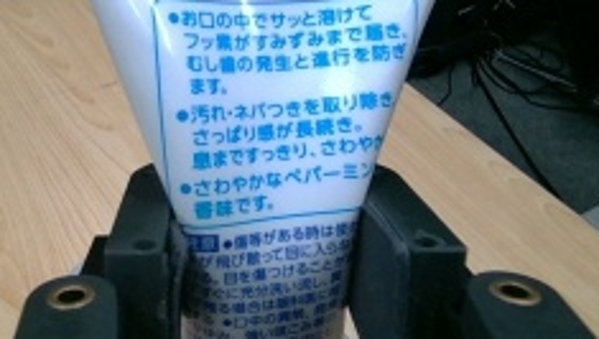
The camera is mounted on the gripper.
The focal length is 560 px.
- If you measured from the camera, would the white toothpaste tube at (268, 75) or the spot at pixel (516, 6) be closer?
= white toothpaste tube at (268, 75)
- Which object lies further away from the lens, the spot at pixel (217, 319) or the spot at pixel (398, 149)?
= spot at pixel (398, 149)
